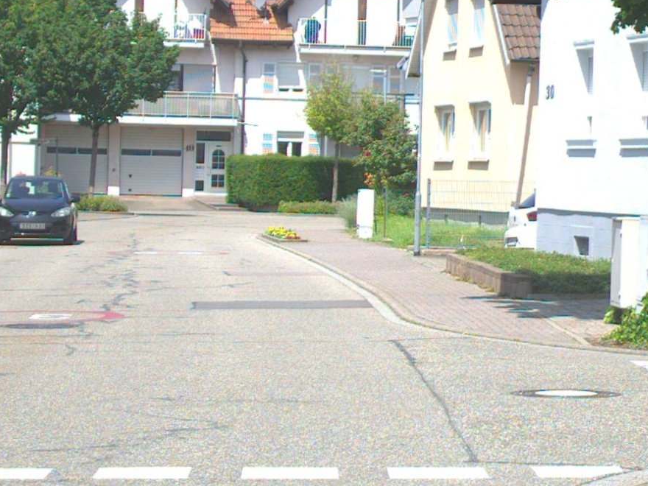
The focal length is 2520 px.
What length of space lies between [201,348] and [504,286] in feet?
35.9

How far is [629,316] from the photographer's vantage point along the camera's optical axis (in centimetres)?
2547

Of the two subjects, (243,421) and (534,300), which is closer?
(243,421)

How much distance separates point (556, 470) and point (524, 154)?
4638cm

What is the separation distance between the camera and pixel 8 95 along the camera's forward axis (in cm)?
7830

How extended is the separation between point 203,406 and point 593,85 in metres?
21.3

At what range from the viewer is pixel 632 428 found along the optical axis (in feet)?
50.0

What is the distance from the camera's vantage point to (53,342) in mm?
22822

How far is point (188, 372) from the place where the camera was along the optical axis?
19317 millimetres

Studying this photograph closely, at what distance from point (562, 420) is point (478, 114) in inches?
1893

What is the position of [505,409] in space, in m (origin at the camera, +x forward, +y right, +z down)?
(16.42, 1.18, 1.08)

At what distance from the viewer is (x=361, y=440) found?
14.5 m

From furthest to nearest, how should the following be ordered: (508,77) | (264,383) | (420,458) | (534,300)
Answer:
1. (508,77)
2. (534,300)
3. (264,383)
4. (420,458)

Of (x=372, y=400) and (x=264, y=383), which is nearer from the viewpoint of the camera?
(x=372, y=400)

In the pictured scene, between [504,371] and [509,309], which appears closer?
[504,371]

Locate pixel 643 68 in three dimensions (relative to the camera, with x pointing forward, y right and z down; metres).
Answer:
(35.24, 4.47, -2.42)

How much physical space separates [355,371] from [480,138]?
4430 cm

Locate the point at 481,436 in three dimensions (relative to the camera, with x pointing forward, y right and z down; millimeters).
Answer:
(14785, 927, 1128)

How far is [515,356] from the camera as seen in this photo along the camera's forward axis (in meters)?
21.2

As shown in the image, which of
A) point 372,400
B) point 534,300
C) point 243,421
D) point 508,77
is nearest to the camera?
point 243,421

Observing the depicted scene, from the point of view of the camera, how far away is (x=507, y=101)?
6146 cm

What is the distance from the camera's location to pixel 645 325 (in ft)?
81.5

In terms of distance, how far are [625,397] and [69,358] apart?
5323 mm
